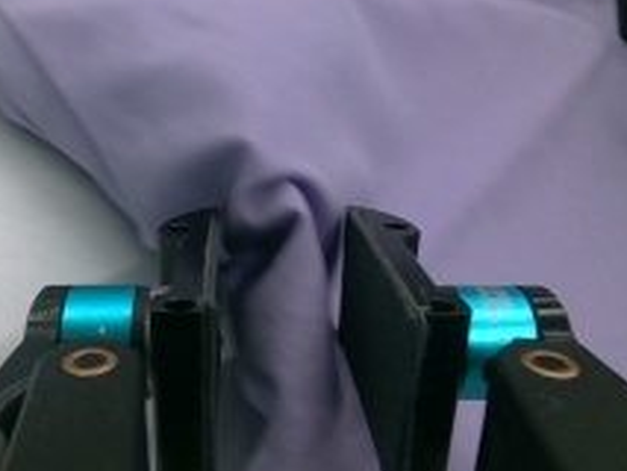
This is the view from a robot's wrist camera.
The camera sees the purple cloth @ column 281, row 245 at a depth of 4.0 in.
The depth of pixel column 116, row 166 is 4.0 in.
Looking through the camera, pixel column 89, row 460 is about 2.1 in away.
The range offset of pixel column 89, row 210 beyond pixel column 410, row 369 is 1.7 in.
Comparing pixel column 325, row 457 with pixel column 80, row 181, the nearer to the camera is pixel column 325, row 457.
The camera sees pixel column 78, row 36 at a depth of 4.2 in.
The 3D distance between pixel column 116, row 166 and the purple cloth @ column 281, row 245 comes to 1.2 in.
